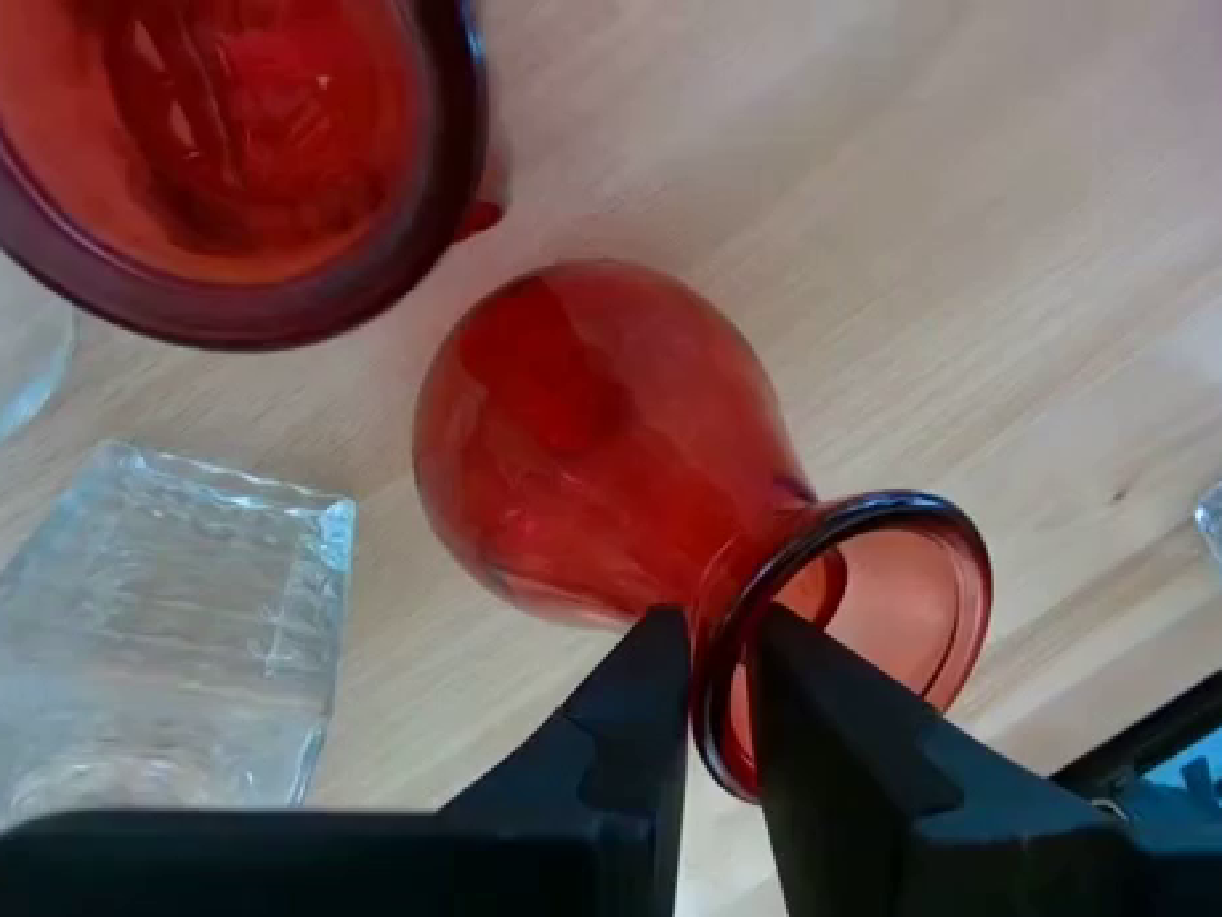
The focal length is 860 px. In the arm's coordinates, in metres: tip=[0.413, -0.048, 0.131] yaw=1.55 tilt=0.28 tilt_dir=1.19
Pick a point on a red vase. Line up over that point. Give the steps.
Red vase: pixel (620, 503)
Spot straight below the gripper: (569, 395)
Gap right in the picture ≈ -0.007 m, after correcting for the viewing angle (in raw pixels, the point is right of the landing spot)
Gap up in the picture ≈ 0.011 m, after correcting for the viewing angle (in raw pixels, the point is below the landing spot)
Picture right, in the arm's axes = (cos(yaw), sin(yaw)) = (cos(1.55), sin(1.55)) = (0.021, 1.000)
Picture up, in the arm's axes = (-sin(yaw), cos(yaw)) = (-1.000, 0.021)
Move = gap right * picture right + gap up * picture up = -0.007 * (0.021, 1.000) + 0.011 * (-1.000, 0.021) = (-0.011, -0.007) m
Target = tip + move = (0.413, -0.048) + (-0.011, -0.007) = (0.402, -0.055) m
Distance to move = sqrt((-0.011)^2 + (-0.007)^2) = 0.013 m
Lined up before moving (within 0.02 m)? 0.013 < 0.02, so yes
